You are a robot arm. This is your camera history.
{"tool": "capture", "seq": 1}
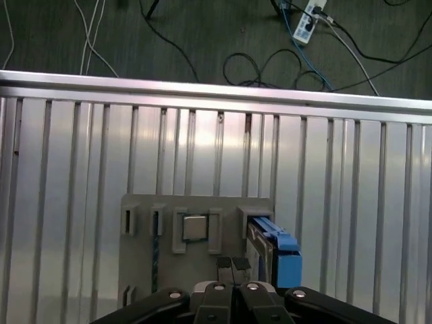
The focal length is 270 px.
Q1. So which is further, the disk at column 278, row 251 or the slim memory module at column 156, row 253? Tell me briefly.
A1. My answer is the slim memory module.

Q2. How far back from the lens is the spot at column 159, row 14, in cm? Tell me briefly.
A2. 123.2 centimeters or so.

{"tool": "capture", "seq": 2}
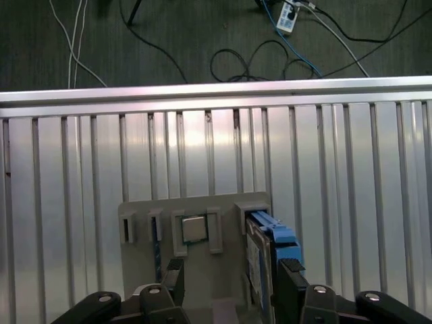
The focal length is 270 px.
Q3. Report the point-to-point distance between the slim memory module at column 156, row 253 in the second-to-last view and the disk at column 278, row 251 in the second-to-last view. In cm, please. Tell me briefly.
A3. They're about 18.9 centimeters apart.

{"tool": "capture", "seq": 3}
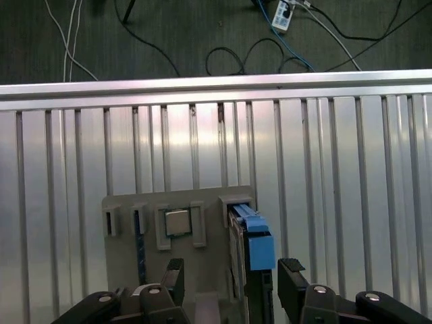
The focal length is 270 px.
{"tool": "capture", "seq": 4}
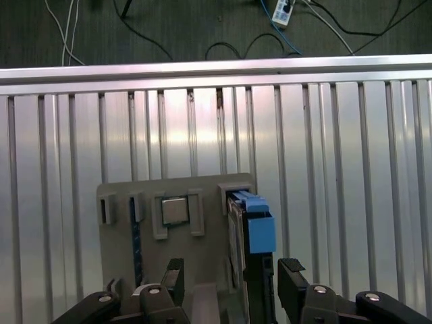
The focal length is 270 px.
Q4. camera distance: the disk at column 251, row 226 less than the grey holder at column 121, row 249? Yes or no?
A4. Yes

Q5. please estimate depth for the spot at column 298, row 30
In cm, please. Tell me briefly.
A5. Around 124.0 centimeters.

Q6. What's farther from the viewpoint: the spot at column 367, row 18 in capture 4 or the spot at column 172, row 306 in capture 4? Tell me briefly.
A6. The more distant is the spot at column 367, row 18 in capture 4.

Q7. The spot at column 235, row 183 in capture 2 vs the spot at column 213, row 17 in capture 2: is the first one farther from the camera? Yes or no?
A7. No

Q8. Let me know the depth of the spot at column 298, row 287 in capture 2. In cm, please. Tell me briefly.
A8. 11.3 centimeters from the camera.

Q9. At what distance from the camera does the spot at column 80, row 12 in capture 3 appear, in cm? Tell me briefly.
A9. I'd estimate 122.1 centimeters.

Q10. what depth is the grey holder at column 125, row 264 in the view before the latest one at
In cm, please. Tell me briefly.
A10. I'd say 35.8 centimeters.

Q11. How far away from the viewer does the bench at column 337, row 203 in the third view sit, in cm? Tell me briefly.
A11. 38.5 centimeters.

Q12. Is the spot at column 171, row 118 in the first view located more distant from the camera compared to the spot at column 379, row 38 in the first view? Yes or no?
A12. No

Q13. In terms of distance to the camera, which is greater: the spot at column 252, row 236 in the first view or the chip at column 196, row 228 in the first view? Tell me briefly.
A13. The chip at column 196, row 228 in the first view is further away.

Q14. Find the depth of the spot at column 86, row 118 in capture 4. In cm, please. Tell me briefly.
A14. Roughly 35.9 centimeters from the viewpoint.

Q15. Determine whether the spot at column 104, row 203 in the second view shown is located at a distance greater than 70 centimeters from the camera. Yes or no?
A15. No

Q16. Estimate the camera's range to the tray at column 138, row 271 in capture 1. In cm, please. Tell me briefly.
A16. About 36.0 centimeters.

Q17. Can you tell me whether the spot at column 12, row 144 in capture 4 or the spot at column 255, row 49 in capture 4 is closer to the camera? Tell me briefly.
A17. The closer one is the spot at column 12, row 144 in capture 4.

